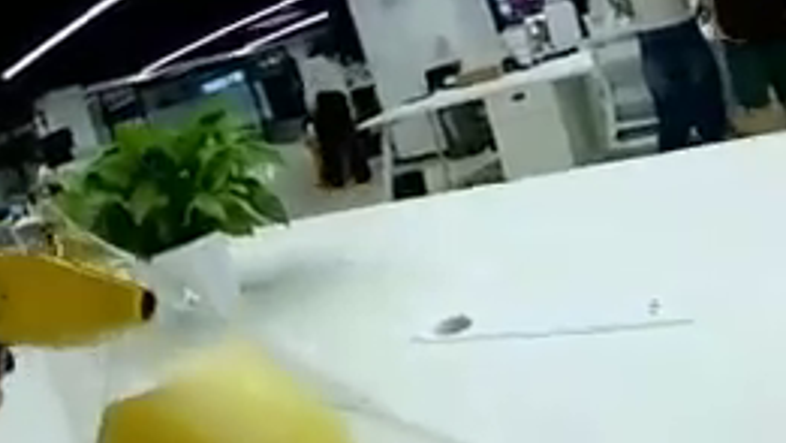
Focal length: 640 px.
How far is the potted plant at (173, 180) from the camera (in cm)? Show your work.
Real span: about 23.4 cm
Edge pixels: (113, 141), (249, 230)
Apparent span = sqrt((249 - 113)^2 + (230 - 141)^2) = 163 px
Distance = focal length * real span / apparent span = 640 * 23.4 / 163 = 91.9 cm
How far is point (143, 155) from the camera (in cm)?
85.4
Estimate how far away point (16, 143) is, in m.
5.141
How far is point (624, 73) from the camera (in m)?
2.858
